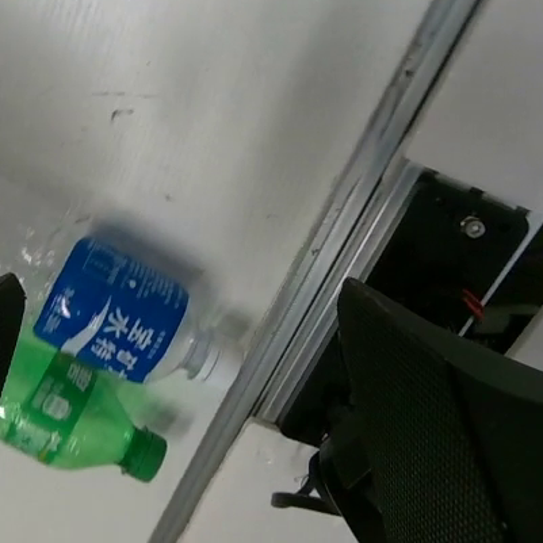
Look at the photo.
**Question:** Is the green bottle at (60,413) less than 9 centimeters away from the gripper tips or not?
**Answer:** No

